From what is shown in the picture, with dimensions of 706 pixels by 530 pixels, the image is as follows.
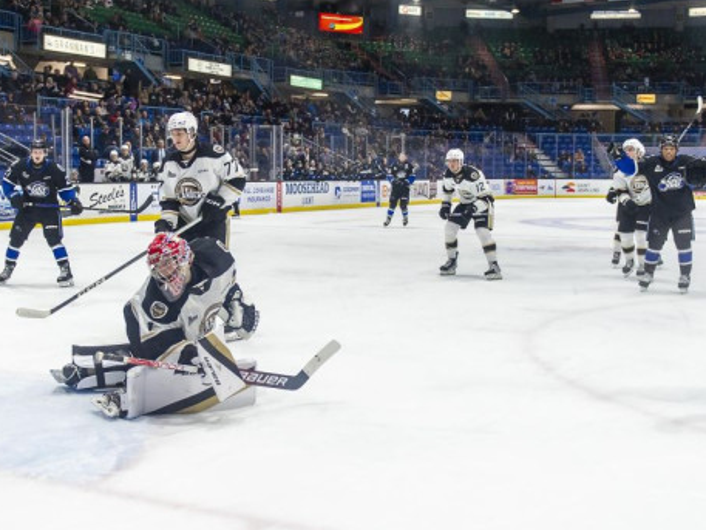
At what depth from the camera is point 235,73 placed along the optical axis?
102 ft

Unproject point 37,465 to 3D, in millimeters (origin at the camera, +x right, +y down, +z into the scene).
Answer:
(-1144, 729, 3430)

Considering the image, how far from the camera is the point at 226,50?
31.2 meters

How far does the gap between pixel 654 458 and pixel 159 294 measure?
7.07 ft

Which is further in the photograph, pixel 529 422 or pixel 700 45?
pixel 700 45

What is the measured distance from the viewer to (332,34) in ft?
127

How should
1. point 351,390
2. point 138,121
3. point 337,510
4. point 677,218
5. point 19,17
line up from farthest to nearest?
point 19,17, point 138,121, point 677,218, point 351,390, point 337,510

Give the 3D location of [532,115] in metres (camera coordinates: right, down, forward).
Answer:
(7.42, -6.22, 39.70)

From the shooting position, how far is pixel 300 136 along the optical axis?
2258 cm

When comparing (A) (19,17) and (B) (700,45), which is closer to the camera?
(A) (19,17)

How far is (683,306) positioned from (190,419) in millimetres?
4909

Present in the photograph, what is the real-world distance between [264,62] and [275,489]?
99.2ft

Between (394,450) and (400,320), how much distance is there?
3256mm

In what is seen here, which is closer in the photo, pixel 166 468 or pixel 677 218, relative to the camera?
pixel 166 468

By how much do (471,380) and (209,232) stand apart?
2280mm

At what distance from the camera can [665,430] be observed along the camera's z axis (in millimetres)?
4027

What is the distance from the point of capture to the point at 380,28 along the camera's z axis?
134 ft

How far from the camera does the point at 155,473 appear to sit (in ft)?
11.0

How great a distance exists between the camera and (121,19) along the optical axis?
28.0 m

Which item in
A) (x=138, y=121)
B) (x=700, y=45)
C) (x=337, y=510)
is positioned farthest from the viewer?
(x=700, y=45)

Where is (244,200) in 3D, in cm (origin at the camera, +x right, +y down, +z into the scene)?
(-229, -137, 2007)

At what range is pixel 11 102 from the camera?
16556mm

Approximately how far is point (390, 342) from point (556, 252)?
6.64 meters
